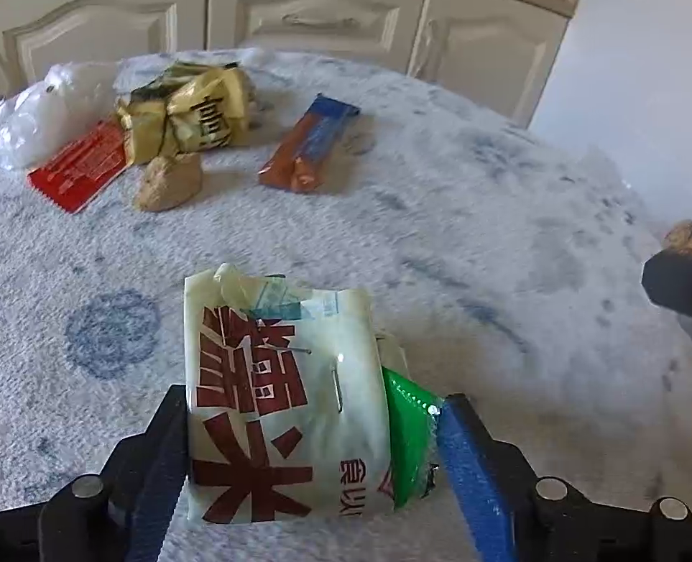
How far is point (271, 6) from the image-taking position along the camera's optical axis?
2.098 ft

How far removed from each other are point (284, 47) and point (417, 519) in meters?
0.767

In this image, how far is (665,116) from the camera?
2.269ft

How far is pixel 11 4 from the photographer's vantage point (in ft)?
1.449

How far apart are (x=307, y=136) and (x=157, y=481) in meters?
0.196

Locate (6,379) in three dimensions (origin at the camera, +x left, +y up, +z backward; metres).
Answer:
(0.119, -0.035, -0.122)

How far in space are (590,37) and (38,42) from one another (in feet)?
3.601

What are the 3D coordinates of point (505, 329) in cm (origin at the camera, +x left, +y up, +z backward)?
(-6.7, -2.0, -17.9)

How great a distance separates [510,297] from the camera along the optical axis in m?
0.193

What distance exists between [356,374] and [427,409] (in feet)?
0.068

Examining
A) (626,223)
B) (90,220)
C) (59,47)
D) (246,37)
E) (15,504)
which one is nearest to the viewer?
(15,504)

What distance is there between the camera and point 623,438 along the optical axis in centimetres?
15.0

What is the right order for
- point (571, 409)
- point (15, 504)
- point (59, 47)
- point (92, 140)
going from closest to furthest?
1. point (15, 504)
2. point (571, 409)
3. point (92, 140)
4. point (59, 47)

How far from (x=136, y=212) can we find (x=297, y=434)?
0.139 m

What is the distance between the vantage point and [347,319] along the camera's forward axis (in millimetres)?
125

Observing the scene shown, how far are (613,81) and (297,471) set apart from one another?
1.032 meters

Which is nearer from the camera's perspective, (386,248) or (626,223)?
(386,248)

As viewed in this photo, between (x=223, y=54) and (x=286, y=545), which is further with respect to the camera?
(x=223, y=54)

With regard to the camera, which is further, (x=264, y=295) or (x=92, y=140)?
(x=92, y=140)

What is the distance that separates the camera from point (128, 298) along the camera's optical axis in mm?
157

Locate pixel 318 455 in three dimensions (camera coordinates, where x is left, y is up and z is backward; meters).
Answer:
(0.006, -0.043, -0.104)

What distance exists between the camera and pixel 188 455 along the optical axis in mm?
96

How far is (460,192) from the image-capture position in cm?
24.4
